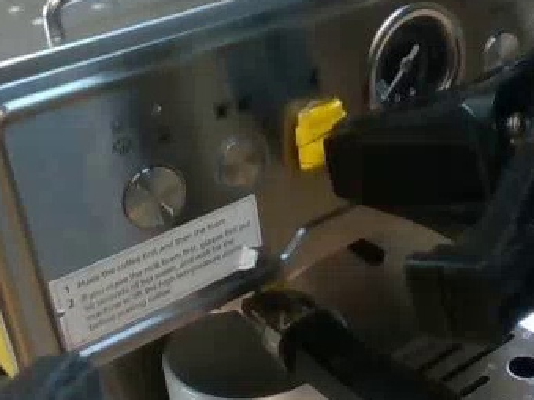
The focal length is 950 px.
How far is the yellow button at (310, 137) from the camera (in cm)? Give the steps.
Actual size ~ 2.4 cm
Edge pixels: (297, 166), (328, 99)
Size in pixels = sqrt((328 - 297)**2 + (166 - 99)**2) = 74 px
Distance = focal length * actual size / size in pixels = 950 * 2.4 / 74 = 30.8 cm
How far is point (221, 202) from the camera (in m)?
0.29
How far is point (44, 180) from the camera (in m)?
0.25
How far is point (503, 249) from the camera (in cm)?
21.8
